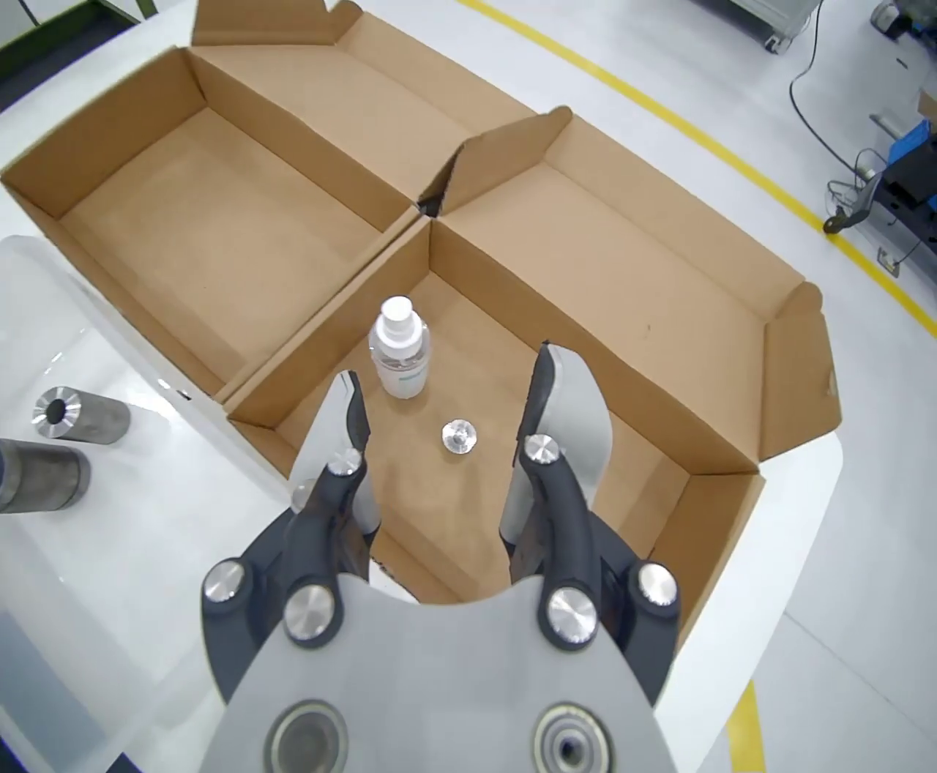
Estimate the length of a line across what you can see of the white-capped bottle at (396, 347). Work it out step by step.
True size ≈ 3.7 cm
Opposite edges: (369, 347), (430, 347)
Size in the image = 430 − 369 = 61 px
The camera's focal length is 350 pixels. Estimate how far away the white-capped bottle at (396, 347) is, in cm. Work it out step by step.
Distance from the camera = focal length × true size ÷ size in the image = 350 × 3.7 ÷ 61 = 21.2 cm
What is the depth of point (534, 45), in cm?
144.1
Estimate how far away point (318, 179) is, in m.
0.346
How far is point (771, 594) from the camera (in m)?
0.286
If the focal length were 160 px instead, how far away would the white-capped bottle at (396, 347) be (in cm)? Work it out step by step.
Distance from the camera = focal length × true size ÷ size in the image = 160 × 3.7 ÷ 61 = 9.7 cm
